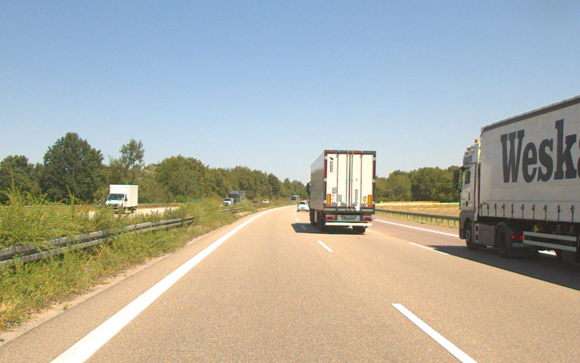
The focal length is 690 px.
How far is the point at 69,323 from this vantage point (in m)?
8.46

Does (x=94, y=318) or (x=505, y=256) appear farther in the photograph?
(x=505, y=256)

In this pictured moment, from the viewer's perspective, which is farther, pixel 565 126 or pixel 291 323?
pixel 565 126

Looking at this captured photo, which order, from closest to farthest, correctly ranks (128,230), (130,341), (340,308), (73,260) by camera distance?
1. (130,341)
2. (340,308)
3. (73,260)
4. (128,230)

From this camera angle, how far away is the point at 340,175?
33824 mm

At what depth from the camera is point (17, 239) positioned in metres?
11.3

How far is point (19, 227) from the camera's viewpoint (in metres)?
11.5

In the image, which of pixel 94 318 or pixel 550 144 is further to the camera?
pixel 550 144

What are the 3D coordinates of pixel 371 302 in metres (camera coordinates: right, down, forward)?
(1.26, 1.78, 10.69)

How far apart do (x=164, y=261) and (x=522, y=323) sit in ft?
33.2

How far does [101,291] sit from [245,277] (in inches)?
128

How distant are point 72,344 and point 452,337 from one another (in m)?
4.23

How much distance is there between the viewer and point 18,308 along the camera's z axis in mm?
8740

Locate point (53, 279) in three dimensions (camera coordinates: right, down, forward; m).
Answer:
(-3.77, 1.48, 10.95)

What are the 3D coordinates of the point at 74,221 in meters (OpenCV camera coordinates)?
(-4.61, 0.82, 14.66)

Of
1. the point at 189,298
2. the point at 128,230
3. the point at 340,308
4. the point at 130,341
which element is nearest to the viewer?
the point at 130,341

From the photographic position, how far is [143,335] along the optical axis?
7711mm

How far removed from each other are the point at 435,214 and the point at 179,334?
50.7 m

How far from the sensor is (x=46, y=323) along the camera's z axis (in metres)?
8.42

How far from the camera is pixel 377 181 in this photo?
33.6m

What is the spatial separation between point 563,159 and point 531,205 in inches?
85.3

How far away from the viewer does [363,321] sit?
9.01 metres

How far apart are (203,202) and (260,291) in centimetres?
3292
